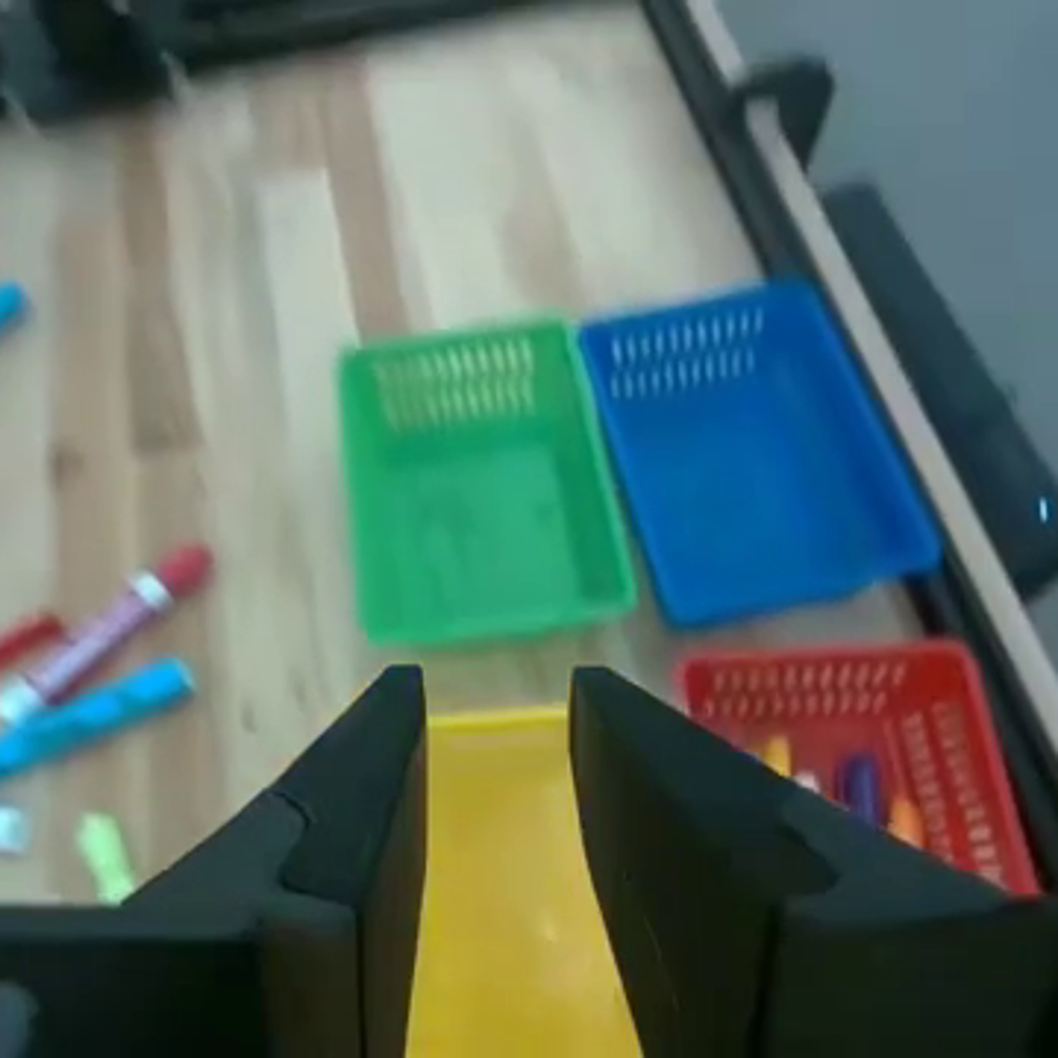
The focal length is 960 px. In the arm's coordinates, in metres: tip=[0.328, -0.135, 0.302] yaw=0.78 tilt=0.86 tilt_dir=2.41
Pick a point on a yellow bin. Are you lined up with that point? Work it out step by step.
Yellow bin: pixel (515, 980)
Spot straight below the gripper: (480, 945)
Offset right in the image: about 0.013 m
Offset up in the image: about -0.012 m
Image right, in the arm's axes = (cos(yaw), sin(yaw)) = (cos(0.78), sin(0.78)) = (0.711, 0.703)
Image up, in the arm's axes = (-sin(yaw), cos(yaw)) = (-0.703, 0.711)
Move = offset right * image right + offset up * image up = 0.013 * (0.711, 0.703) + (-0.012) * (-0.703, 0.711) = (0.018, 0.001) m
New position = tip + move = (0.328, -0.135) + (0.018, 0.001) = (0.346, -0.134) m
Length of the move = sqrt(0.018^2 + 0.001^2) = 0.018 m
Lined up (within 0.02 m)? 0.018 < 0.02, so yes
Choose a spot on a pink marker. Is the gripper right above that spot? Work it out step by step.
Pink marker: pixel (39, 689)
Spot straight below the gripper: (480, 945)
Offset right in the image: about -0.199 m
Offset up in the image: about 0.109 m
Image right, in the arm's axes = (cos(yaw), sin(yaw)) = (cos(0.78), sin(0.78)) = (0.711, 0.703)
Image up, in the arm's axes = (-sin(yaw), cos(yaw)) = (-0.703, 0.711)
Move = offset right * image right + offset up * image up = -0.199 * (0.711, 0.703) + 0.109 * (-0.703, 0.711) = (-0.218, -0.062) m
New position = tip + move = (0.328, -0.135) + (-0.218, -0.062) = (0.110, -0.197) m
Length of the move = sqrt((-0.218)^2 + (-0.062)^2) = 0.227 m
Lined up (within 0.02 m)? 0.227 >= 0.02, so no
